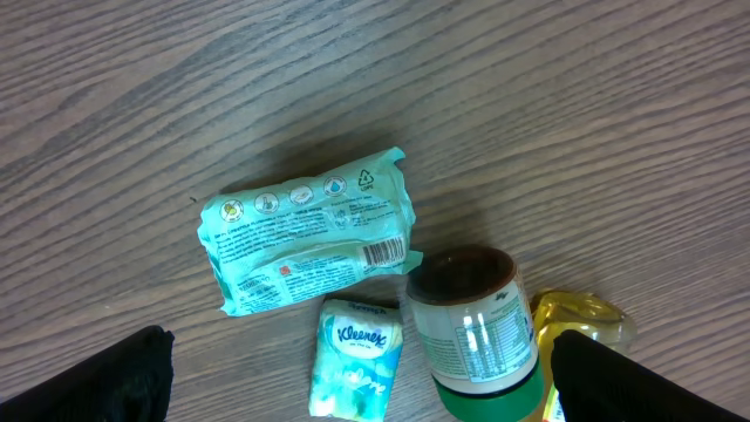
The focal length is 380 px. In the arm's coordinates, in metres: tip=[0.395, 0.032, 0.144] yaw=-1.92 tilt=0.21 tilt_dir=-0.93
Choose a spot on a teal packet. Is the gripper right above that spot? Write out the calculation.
Teal packet: at (306, 235)
Where the gripper would land: (347, 214)
Offset right in the picture: about -0.022 m
Offset up in the picture: about -0.011 m
Picture right, in the arm's axes = (cos(yaw), sin(yaw)) = (cos(-1.92), sin(-1.92)) = (-0.342, -0.940)
Picture up, in the arm's axes = (-sin(yaw), cos(yaw)) = (0.940, -0.342)
Move = offset right * picture right + offset up * picture up = -0.022 * (-0.342, -0.940) + (-0.011) * (0.940, -0.342) = (-0.003, 0.024) m
New position = tip + move = (0.395, 0.032) + (-0.003, 0.024) = (0.392, 0.056) m
Distance to move = sqrt((-0.003)^2 + 0.024^2) = 0.024 m
Lined up (within 0.02 m)? 0.024 >= 0.02, so no
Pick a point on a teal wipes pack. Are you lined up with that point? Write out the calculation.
Teal wipes pack: at (360, 340)
Where the gripper would land: (347, 214)
Offset right in the picture: about 0.007 m
Offset up in the picture: about -0.078 m
Picture right, in the arm's axes = (cos(yaw), sin(yaw)) = (cos(-1.92), sin(-1.92)) = (-0.342, -0.940)
Picture up, in the arm's axes = (-sin(yaw), cos(yaw)) = (0.940, -0.342)
Move = offset right * picture right + offset up * picture up = 0.007 * (-0.342, -0.940) + (-0.078) * (0.940, -0.342) = (-0.076, 0.020) m
New position = tip + move = (0.395, 0.032) + (-0.076, 0.020) = (0.319, 0.052) m
Distance to move = sqrt((-0.076)^2 + 0.020^2) = 0.079 m
Lined up (within 0.02 m)? 0.079 >= 0.02, so no
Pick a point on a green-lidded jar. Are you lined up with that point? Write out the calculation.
Green-lidded jar: at (464, 291)
Where the gripper would land: (347, 214)
Offset right in the picture: about 0.060 m
Offset up in the picture: about -0.034 m
Picture right, in the arm's axes = (cos(yaw), sin(yaw)) = (cos(-1.92), sin(-1.92)) = (-0.342, -0.940)
Picture up, in the arm's axes = (-sin(yaw), cos(yaw)) = (0.940, -0.342)
Move = offset right * picture right + offset up * picture up = 0.060 * (-0.342, -0.940) + (-0.034) * (0.940, -0.342) = (-0.052, -0.045) m
New position = tip + move = (0.395, 0.032) + (-0.052, -0.045) = (0.343, -0.013) m
Distance to move = sqrt((-0.052)^2 + (-0.045)^2) = 0.069 m
Lined up (within 0.02 m)? 0.069 >= 0.02, so no
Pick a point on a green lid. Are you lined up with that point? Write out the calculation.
Green lid: at (481, 405)
Where the gripper would land: (347, 214)
Offset right in the picture: about 0.071 m
Offset up in the picture: about -0.099 m
Picture right, in the arm's axes = (cos(yaw), sin(yaw)) = (cos(-1.92), sin(-1.92)) = (-0.342, -0.940)
Picture up, in the arm's axes = (-sin(yaw), cos(yaw)) = (0.940, -0.342)
Move = offset right * picture right + offset up * picture up = 0.071 * (-0.342, -0.940) + (-0.099) * (0.940, -0.342) = (-0.117, -0.033) m
New position = tip + move = (0.395, 0.032) + (-0.117, -0.033) = (0.278, -0.001) m
Distance to move = sqrt((-0.117)^2 + (-0.033)^2) = 0.122 m
Lined up (within 0.02 m)? 0.122 >= 0.02, so no
